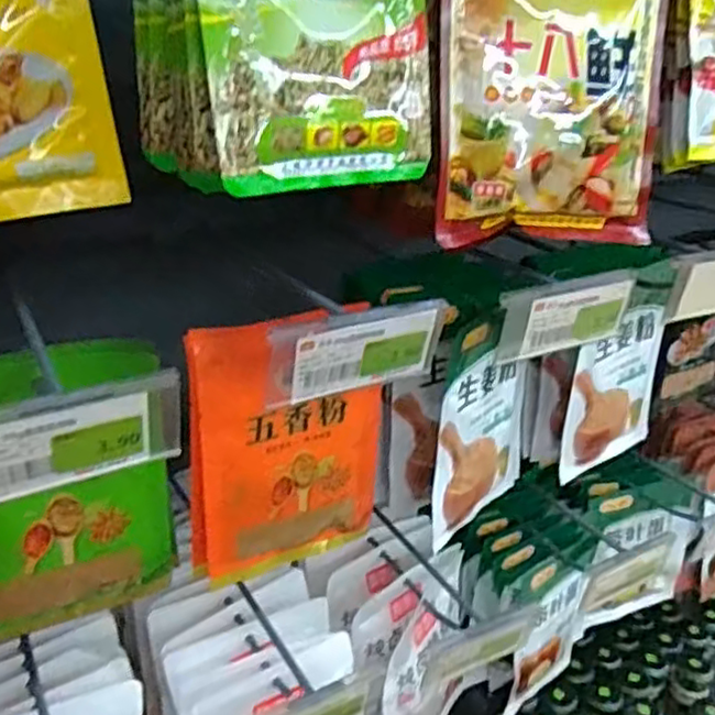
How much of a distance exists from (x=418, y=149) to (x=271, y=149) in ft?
0.289

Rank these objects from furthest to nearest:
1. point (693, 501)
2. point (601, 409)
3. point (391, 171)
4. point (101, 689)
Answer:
point (693, 501) > point (601, 409) > point (101, 689) > point (391, 171)

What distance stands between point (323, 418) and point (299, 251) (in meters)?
0.250

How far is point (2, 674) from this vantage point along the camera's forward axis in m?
0.510

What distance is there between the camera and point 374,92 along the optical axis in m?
0.347

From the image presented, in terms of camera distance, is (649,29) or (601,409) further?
(601,409)

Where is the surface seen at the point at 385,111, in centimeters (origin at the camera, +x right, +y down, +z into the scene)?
(1.4, -12.0, 35.3)

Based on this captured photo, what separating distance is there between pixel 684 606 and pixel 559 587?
15.09 inches

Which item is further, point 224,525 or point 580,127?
point 224,525

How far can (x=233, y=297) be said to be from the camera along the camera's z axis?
0.663 metres

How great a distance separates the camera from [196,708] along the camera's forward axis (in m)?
0.479

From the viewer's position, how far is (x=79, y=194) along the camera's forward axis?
369 millimetres

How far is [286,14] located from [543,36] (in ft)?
0.506

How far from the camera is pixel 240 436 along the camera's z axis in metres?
0.431

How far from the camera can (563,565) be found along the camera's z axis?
66.0 cm

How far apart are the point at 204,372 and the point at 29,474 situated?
122 millimetres

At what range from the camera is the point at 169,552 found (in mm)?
457

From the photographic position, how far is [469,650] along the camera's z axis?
0.527 meters

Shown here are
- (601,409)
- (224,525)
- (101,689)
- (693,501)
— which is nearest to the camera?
(224,525)

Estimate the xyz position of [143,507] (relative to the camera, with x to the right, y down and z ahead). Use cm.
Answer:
(-12.8, 9.0, 43.4)

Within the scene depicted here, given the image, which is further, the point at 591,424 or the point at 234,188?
the point at 591,424

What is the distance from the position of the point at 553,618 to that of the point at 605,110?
46.2 centimetres

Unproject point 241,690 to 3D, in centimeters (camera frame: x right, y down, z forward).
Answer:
(-8.0, 22.9, 49.9)
